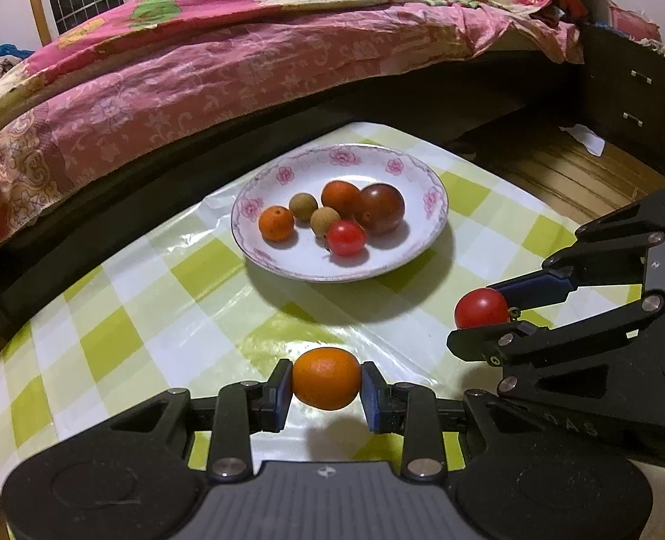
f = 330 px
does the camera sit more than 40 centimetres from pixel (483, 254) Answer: No
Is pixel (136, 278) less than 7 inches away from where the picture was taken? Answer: No
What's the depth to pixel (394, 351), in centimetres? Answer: About 21 centimetres
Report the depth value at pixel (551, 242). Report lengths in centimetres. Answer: About 25 centimetres
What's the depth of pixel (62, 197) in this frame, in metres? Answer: About 0.24 metres
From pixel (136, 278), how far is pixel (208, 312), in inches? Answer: About 4 inches
